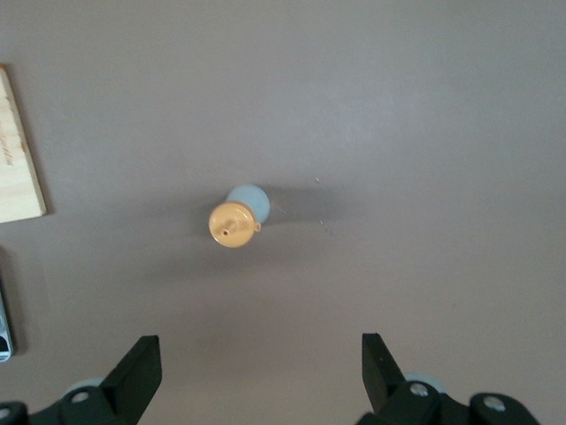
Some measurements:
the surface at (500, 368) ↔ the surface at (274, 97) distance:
60.6 centimetres
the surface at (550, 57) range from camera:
51.2 centimetres
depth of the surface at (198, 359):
60.7 centimetres
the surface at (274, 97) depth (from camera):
53.2 centimetres
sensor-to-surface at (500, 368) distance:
59.8 centimetres
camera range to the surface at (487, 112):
52.7 centimetres
